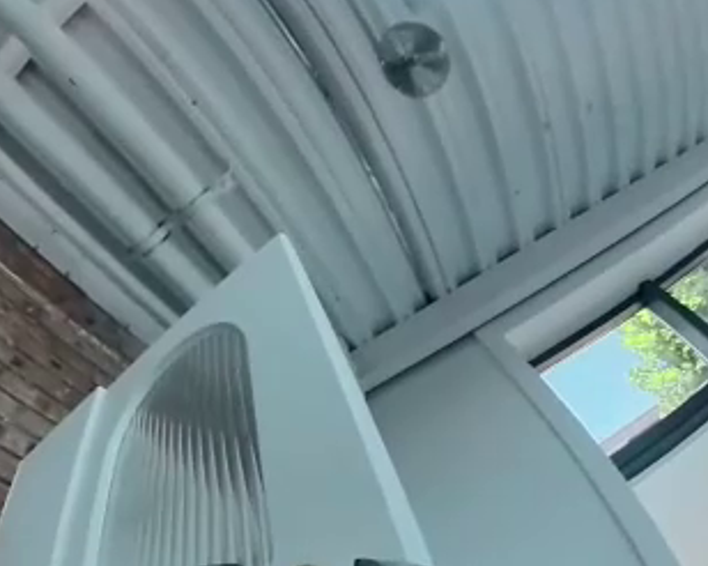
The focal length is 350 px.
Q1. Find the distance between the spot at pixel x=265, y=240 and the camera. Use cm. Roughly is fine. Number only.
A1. 156

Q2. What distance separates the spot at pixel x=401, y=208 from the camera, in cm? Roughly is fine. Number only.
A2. 169

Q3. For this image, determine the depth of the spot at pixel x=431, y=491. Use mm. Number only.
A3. 1263

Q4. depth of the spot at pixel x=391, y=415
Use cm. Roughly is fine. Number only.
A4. 165

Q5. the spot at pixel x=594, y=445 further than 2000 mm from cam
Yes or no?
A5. No.

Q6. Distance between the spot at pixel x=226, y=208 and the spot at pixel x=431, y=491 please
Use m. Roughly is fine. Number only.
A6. 1.47

